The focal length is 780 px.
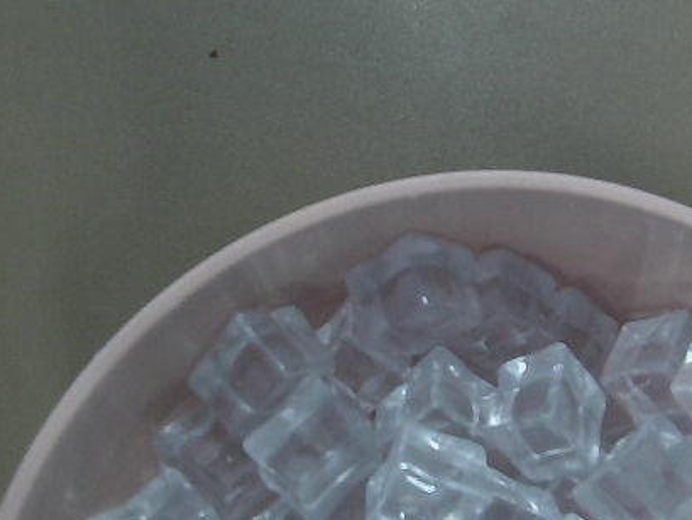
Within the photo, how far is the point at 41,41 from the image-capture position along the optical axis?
25.2 centimetres

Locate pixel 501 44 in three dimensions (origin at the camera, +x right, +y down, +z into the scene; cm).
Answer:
(5.0, -6.9, 25.2)

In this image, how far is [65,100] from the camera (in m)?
0.250

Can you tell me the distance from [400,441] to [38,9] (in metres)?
0.175

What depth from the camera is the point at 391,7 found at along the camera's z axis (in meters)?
0.253

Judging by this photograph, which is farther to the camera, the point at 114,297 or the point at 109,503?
the point at 114,297

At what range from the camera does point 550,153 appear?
0.819ft

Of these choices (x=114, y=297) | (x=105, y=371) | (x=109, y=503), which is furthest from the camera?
(x=114, y=297)

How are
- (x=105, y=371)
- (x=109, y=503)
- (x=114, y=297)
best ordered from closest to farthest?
1. (x=105, y=371)
2. (x=109, y=503)
3. (x=114, y=297)

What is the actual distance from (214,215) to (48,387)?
2.84 inches

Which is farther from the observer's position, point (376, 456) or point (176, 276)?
point (176, 276)

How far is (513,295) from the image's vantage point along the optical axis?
18.9 centimetres

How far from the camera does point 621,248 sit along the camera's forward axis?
169 millimetres

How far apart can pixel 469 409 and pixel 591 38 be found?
0.447ft

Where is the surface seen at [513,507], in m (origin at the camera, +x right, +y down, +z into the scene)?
(0.039, 0.058, 0.178)

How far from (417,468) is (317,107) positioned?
0.123 meters

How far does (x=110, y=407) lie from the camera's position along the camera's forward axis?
0.159m

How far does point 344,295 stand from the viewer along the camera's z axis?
19.0cm

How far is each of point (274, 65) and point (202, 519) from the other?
5.53 inches

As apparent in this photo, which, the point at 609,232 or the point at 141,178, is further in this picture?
the point at 141,178

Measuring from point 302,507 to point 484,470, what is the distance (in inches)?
1.72

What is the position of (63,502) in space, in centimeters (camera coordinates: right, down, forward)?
(-5.7, 4.9, 15.9)

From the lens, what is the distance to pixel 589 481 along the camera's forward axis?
18.1 centimetres
